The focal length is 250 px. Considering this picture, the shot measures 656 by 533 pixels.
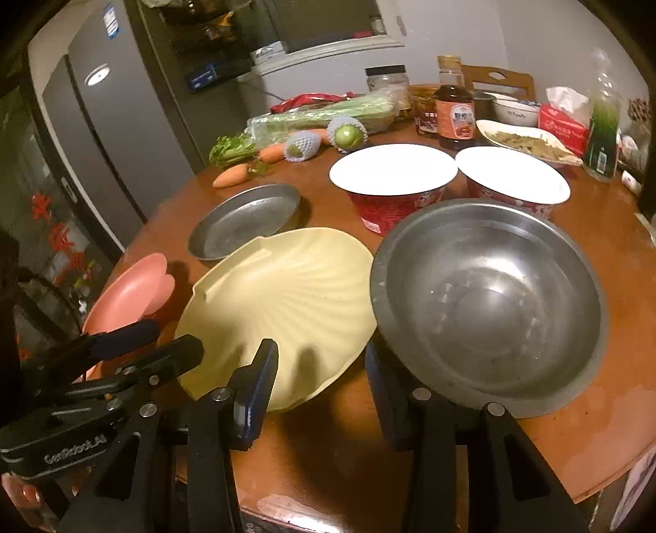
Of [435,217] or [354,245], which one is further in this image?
[354,245]

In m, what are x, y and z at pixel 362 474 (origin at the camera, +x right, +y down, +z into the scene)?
(0.020, 0.099, 0.100)

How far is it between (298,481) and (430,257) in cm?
15.9

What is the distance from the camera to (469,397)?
78 mm

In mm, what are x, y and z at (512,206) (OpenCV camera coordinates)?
(134, -53, 137)

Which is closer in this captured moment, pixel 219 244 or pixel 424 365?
pixel 424 365

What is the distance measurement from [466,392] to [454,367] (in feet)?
0.157

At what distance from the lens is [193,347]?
0.126 metres

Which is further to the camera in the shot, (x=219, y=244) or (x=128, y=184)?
(x=128, y=184)

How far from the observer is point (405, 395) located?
0.076m

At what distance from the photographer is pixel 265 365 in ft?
0.308

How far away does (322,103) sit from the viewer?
431 millimetres

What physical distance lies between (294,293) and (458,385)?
0.429 ft

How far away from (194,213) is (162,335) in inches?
9.75

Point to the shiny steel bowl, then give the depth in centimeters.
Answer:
(492,303), 14.0 centimeters

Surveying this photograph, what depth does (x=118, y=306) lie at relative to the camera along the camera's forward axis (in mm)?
241

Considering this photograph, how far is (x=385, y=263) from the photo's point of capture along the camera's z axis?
0.439 ft

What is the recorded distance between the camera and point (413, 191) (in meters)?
0.159
